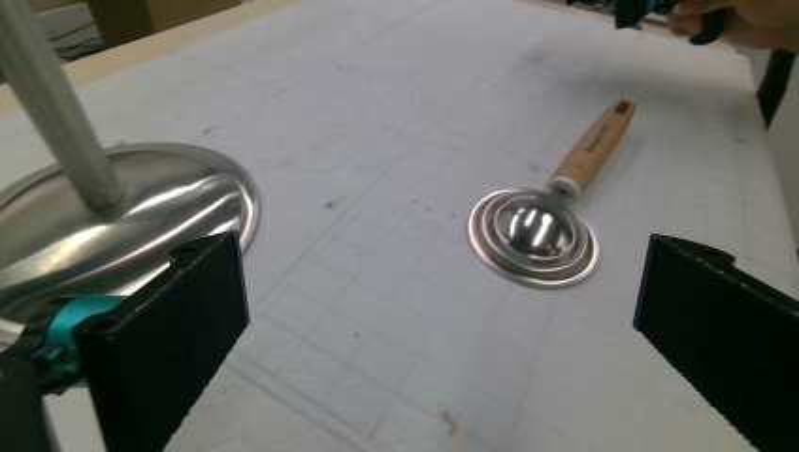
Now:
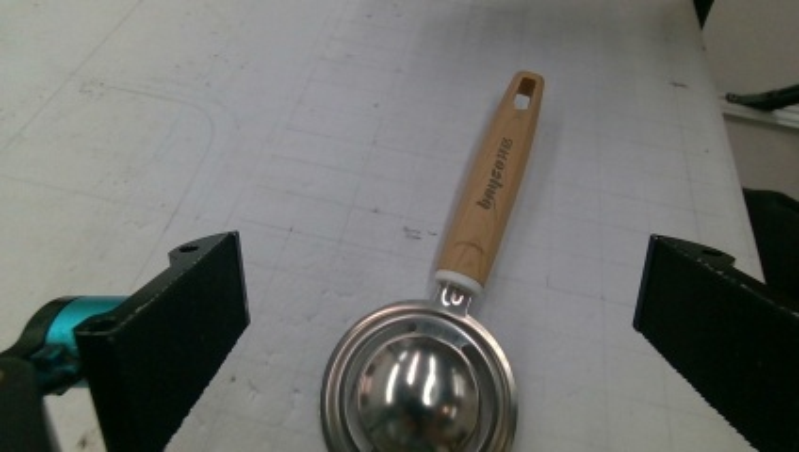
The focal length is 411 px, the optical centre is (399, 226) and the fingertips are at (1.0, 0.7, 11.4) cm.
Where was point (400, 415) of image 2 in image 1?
[517, 244]
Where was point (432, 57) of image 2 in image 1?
[558, 94]
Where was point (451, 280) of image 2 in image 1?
[563, 180]
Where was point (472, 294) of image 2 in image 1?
[573, 195]
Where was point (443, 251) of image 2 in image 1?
[558, 169]
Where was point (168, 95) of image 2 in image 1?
[386, 79]
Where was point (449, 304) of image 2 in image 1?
[558, 199]
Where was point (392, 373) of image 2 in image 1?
[514, 219]
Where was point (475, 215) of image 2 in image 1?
[581, 154]
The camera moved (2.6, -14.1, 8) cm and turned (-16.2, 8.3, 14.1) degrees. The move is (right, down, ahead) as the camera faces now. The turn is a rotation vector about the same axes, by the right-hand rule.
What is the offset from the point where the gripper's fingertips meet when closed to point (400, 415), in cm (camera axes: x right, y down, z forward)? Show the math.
Match in image 1: (517, 244)
Lens distortion: small
With the camera's turn undone = (517, 244) rotated by (16.2, -8.3, -14.1) degrees = (444, 105)
Disparity in y = 105 − 415 = -310 px
Pixels from centre = 105 − 226 = -121 px
Depth = (focal length × move down − pixels from centre × move ahead) ÷ disparity = (411 × (-14.1) − (-121) × 8) ÷ (-310) = (-5795.1 − (-968)) ÷ (-310) = -4827.1 ÷ (-310) = 15.6 cm
Right of the camera = (x − centre x) × depth ÷ focal length = (400 − 399) × 15.6 ÷ 411 = 0.0 cm
Down from the camera = (y − centre y) × depth ÷ focal length = (415 − 226) × 15.6 ÷ 411 = 7.2 cm
From the fingertips = (right, down, depth) − fingertips = (0.0, 7.2, 15.6) − (1.0, 0.7, 11.4) = (-1.0, 6.5, 4.2) cm
Between the fingers? no
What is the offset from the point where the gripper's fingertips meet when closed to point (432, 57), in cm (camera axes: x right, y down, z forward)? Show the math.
Match in image 1: (558, 94)
Lens distortion: small
With the camera's turn undone = (558, 94) rotated by (16.2, -8.3, -14.1) degrees = (456, -75)
Disparity in y = -75 − 57 = -132 px
Pixels from centre = -75 − 226 = -301 px
Depth = (focal length × move down − pixels from centre × move ahead) ÷ disparity = (411 × (-14.1) − (-301) × 8) ÷ (-132) = (-5795.1 − (-2408)) ÷ (-132) = -3387.1 ÷ (-132) = 25.7 cm
Right of the camera = (x − centre x) × depth ÷ focal length = (432 − 399) × 25.7 ÷ 411 = 2.1 cm
Down from the camera = (y − centre y) × depth ÷ focal length = (57 − 226) × 25.7 ÷ 411 = -10.6 cm
From the fingertips = (right, down, depth) − fingertips = (2.1, -10.6, 25.7) − (1.0, 0.7, 11.4) = (1.1, -11.3, 14.3) cm
Between the fingers? no
